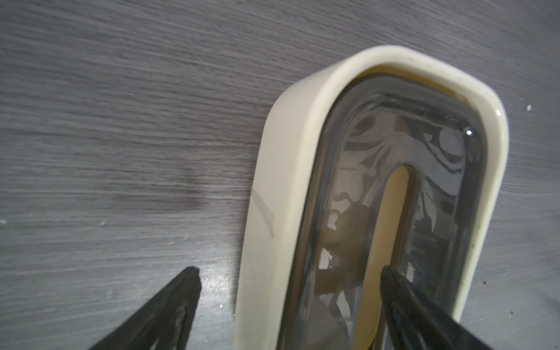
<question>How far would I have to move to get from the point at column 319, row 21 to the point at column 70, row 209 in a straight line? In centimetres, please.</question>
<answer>17.0 centimetres</answer>
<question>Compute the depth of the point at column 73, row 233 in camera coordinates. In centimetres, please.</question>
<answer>10.0 centimetres</answer>
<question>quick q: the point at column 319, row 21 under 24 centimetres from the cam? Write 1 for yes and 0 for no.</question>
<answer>1</answer>
